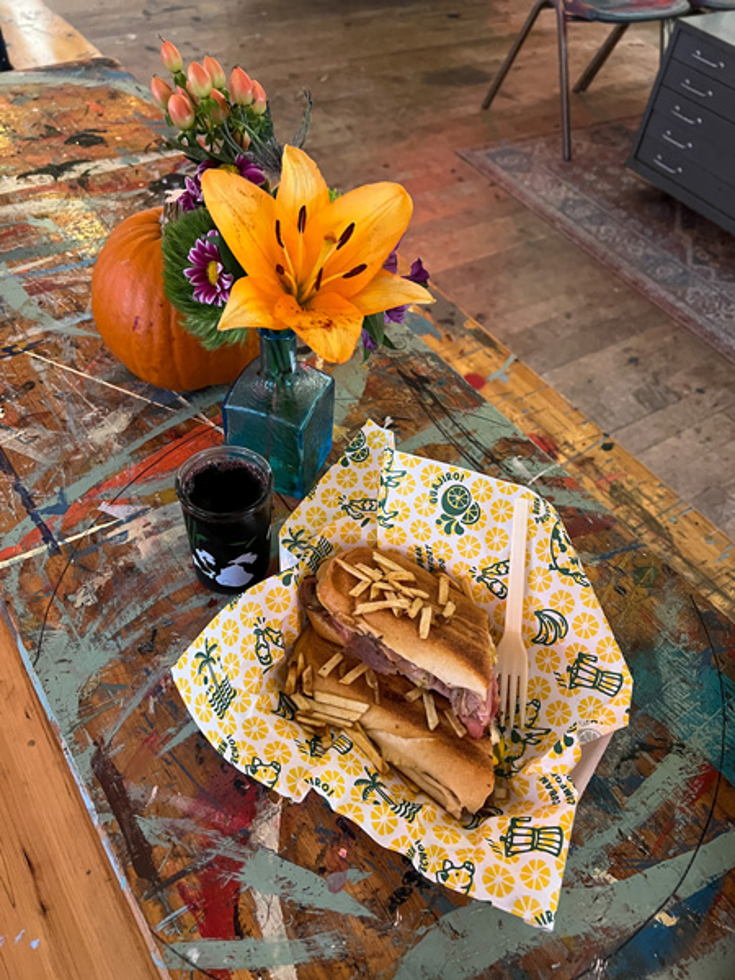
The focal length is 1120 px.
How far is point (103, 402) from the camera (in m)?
0.962
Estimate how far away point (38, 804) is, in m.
0.764
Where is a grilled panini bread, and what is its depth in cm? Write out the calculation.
Pixel: (400, 726)
Edge pixels: (296, 644), (489, 794)
Apparent span = sqrt((489 - 296)^2 + (794 - 644)^2) = 244 px
Physical span ≈ 15.6 cm
Depth = focal length * physical span / apparent span = 1120 * 15.6 / 244 = 71.6 cm
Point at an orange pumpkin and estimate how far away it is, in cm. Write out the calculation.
Pixel: (152, 314)
Edge pixels: (106, 240), (200, 387)
Apparent span = sqrt((200 - 106)^2 + (387 - 240)^2) = 174 px
Physical span ≈ 14.5 cm
Depth = focal length * physical span / apparent span = 1120 * 14.5 / 174 = 93.3 cm
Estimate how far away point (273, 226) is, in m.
0.727
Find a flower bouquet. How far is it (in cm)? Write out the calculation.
Pixel: (276, 263)
Edge pixels: (211, 57), (309, 489)
Apparent span = sqrt((309 - 211)^2 + (489 - 57)^2) = 443 px
Physical span ≈ 29.5 cm
Depth = focal length * physical span / apparent span = 1120 * 29.5 / 443 = 74.6 cm
